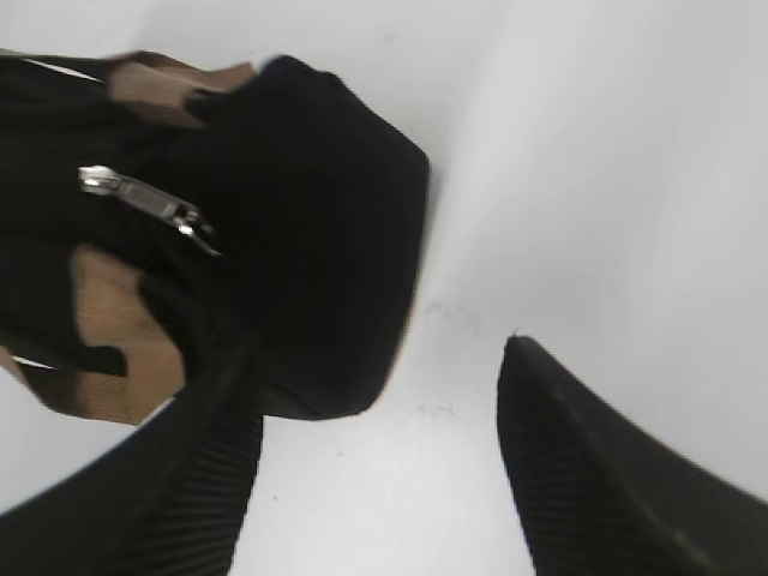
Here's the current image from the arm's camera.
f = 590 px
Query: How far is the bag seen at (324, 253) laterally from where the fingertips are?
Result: 2.1 centimetres left
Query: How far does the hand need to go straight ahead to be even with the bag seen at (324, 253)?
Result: 12.9 centimetres
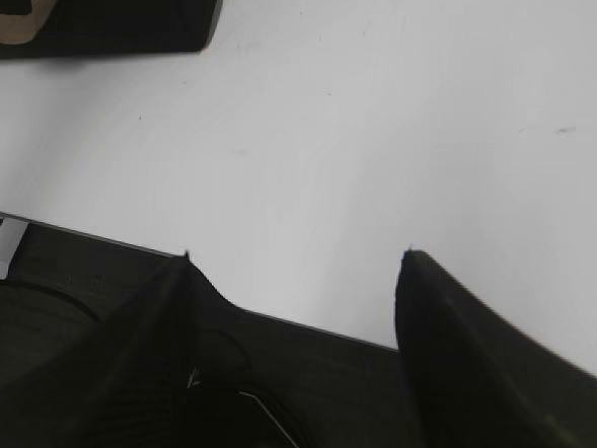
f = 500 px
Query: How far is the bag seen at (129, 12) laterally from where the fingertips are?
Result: 11.9 centimetres left
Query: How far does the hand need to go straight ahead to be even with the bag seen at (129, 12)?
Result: 29.8 centimetres
